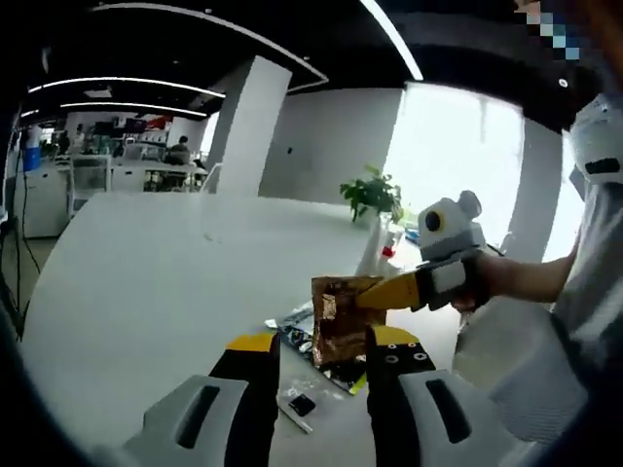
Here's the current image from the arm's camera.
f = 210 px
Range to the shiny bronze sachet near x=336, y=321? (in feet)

0.4 ft

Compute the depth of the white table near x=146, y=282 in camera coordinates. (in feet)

0.8 ft

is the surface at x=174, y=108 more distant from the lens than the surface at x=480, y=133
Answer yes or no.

yes

